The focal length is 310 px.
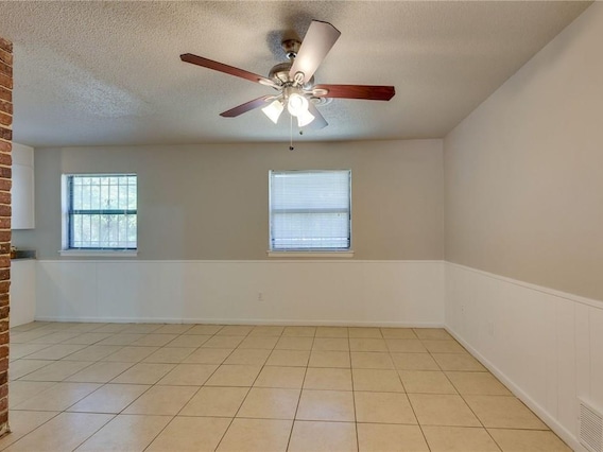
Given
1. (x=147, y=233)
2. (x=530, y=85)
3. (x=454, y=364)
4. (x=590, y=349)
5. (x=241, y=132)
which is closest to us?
(x=590, y=349)

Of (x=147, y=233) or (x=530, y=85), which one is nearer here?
(x=530, y=85)

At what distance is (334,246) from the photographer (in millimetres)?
3990

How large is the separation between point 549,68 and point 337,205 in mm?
2526

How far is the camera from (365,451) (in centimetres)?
169

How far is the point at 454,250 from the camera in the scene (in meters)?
3.37

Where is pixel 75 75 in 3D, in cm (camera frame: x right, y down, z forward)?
(-163, -109, 231)

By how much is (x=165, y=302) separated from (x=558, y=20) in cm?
460

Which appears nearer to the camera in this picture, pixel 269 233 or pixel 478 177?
pixel 478 177

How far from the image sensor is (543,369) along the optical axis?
1.89 meters

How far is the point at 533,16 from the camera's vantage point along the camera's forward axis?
1.55m

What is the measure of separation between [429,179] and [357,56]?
227cm

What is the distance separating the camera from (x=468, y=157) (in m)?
2.96

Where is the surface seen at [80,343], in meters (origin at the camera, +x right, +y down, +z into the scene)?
(-2.41, 1.28, 3.49)

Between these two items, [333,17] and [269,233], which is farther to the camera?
[269,233]

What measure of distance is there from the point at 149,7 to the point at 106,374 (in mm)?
2789

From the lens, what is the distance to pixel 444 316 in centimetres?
372

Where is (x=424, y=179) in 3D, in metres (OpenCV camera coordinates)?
(1.55, -0.58, 3.78)

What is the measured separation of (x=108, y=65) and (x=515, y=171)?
116 inches

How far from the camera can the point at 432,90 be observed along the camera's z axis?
95.6 inches

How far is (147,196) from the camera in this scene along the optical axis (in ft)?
13.7

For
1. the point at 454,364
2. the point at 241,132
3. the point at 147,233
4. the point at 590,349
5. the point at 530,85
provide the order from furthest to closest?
the point at 147,233, the point at 241,132, the point at 454,364, the point at 530,85, the point at 590,349

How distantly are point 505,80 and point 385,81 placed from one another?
902 mm
